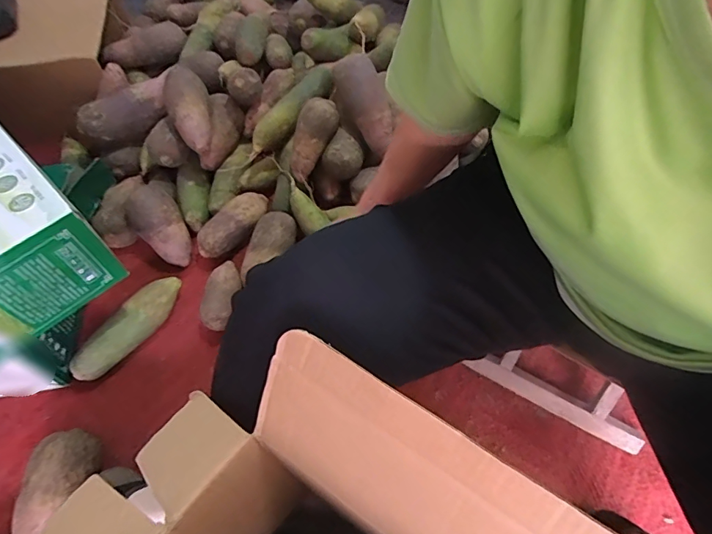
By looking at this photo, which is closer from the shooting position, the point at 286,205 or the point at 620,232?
the point at 620,232

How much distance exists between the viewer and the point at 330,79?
807 mm

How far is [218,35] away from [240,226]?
0.51 metres

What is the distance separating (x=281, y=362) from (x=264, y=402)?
0.119 ft

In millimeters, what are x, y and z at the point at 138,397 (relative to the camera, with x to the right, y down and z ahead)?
(-315, 190, 668)

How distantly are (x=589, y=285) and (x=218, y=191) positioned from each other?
69.3cm

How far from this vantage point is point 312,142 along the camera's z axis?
784mm

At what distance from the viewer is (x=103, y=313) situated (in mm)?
731

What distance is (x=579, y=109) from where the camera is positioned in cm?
20.9

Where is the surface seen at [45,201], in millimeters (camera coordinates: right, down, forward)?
(-358, -76, 540)

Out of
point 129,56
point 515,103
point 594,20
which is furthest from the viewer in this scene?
point 129,56

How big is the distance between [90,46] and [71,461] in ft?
3.25

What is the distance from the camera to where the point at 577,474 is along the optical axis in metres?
0.59

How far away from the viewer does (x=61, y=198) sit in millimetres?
547

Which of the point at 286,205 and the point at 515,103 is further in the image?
the point at 286,205

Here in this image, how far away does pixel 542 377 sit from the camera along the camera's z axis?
0.66 metres

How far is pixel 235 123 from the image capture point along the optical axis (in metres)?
0.89

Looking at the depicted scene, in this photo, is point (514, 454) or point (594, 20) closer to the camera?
point (594, 20)

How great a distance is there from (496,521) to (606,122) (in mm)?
196

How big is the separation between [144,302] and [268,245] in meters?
0.21

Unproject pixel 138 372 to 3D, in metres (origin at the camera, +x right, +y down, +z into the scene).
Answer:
(-0.327, 0.161, 0.695)

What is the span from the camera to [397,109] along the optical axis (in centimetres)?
81.8

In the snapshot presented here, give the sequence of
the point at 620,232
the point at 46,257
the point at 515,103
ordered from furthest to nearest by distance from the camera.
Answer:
the point at 46,257, the point at 515,103, the point at 620,232
